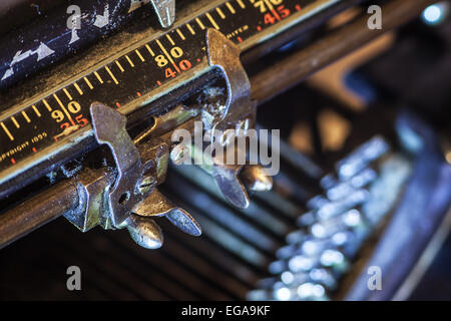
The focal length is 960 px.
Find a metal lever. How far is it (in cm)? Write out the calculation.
Pixel: (232, 119)
Opposite edges: (221, 33), (244, 208)
Span in pixels = √((244 − 221)² + (208 − 33)²) = 177 px
Physical span ≈ 3.8 cm
Depth = focal length × physical span / span in pixels = 960 × 3.8 / 177 = 20.6 cm
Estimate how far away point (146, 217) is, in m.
0.203
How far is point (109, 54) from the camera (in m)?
0.202
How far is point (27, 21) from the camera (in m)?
0.198
